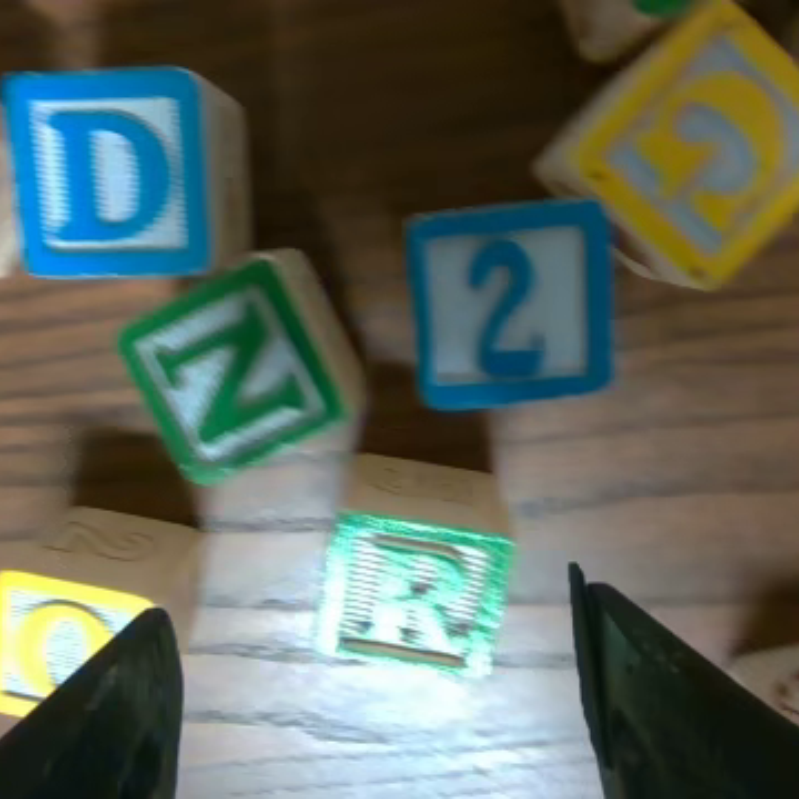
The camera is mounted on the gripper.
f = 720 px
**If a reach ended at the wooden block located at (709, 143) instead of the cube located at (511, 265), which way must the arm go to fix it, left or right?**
left

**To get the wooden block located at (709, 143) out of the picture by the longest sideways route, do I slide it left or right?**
left

